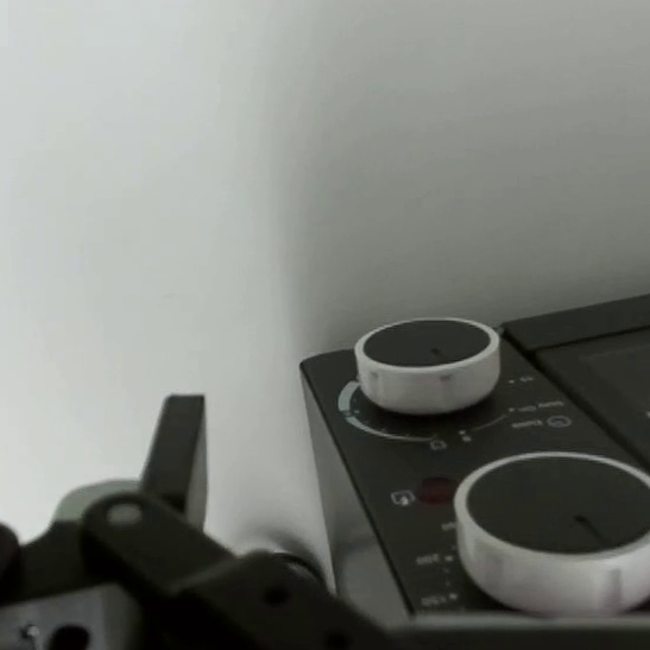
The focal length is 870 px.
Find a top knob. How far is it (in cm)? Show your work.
Pixel: (430, 359)
Endpoints: (358, 367), (499, 367)
Size in the image = 499 - 358 = 141 px
True size ≈ 4.0 cm
Distance from the camera = focal length * true size / size in the image = 870 * 4.0 / 141 = 24.7 cm
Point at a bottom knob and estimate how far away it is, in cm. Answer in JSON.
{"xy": [567, 513], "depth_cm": 17.2}
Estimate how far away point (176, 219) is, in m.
0.31
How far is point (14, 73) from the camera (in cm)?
29.1
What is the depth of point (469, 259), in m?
0.33
